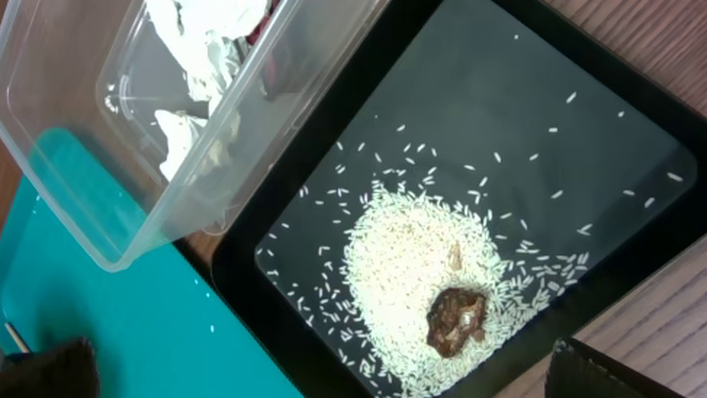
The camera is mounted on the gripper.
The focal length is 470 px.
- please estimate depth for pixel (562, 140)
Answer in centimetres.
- 26.9 centimetres
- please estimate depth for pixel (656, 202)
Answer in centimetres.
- 25.6 centimetres
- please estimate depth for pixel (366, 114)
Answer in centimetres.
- 31.4 centimetres
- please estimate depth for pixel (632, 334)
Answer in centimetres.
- 26.9 centimetres
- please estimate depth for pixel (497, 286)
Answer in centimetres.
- 29.5 centimetres
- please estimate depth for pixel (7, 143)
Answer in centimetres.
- 31.7 centimetres
